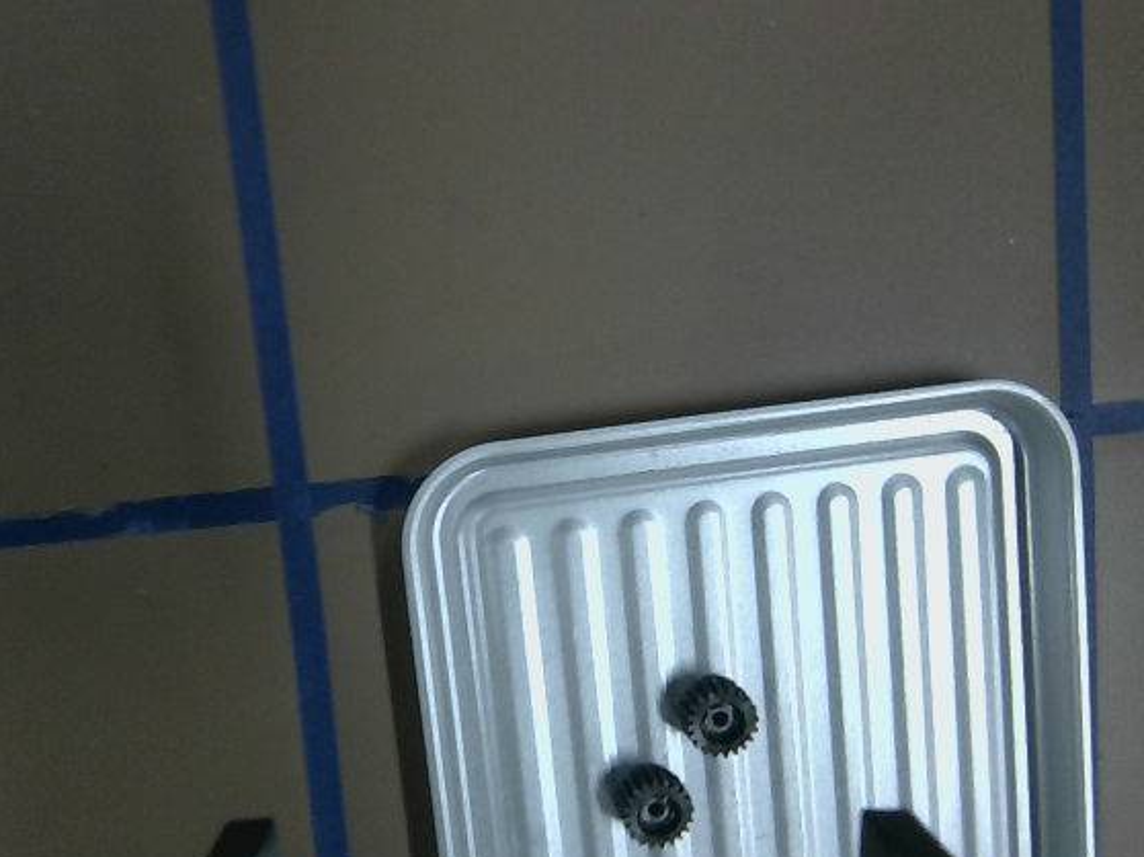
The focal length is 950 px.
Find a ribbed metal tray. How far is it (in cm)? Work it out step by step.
Location: (864, 558)
Opposite edges: (428, 739), (1085, 663)
Span in pixels = √((1085 - 428)² + (739 - 663)²) = 661 px
Physical span ≈ 20.5 cm
Depth = focal length × physical span / span in pixels = 950 × 20.5 / 661 = 29.5 cm
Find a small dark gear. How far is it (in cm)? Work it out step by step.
Location: (648, 798)
Opposite edges: (632, 765), (671, 842)
Span in pixels = √((671 - 632)² + (842 - 765)²) = 86 px
Physical span ≈ 2.6 cm
Depth = focal length × physical span / span in pixels = 950 × 2.6 / 86 = 28.7 cm
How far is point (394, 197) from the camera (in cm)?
26.8
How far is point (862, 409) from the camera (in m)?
0.283
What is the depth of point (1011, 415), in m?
0.288
